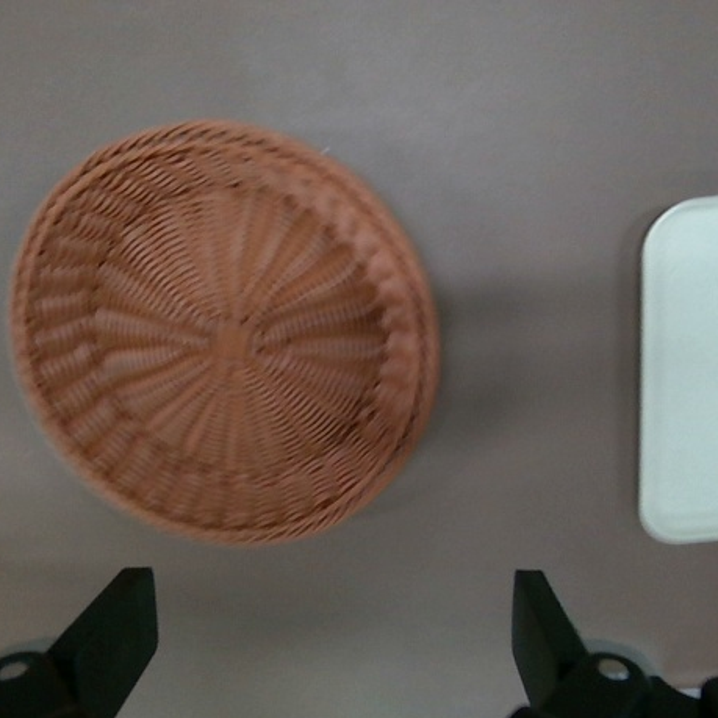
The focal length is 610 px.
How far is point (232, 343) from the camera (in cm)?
45.0
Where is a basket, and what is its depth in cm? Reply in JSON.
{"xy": [224, 332], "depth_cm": 44.8}
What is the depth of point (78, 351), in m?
0.45
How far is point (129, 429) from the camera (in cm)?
46.9
